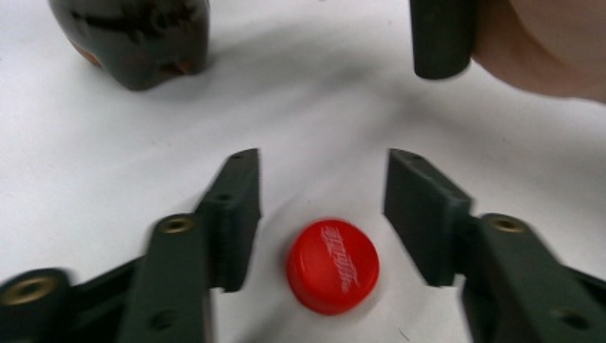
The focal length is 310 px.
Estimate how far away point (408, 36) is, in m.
0.209
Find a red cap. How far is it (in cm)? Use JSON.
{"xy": [332, 265], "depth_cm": 10.6}
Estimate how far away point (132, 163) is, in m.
0.122
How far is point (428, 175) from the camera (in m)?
0.082
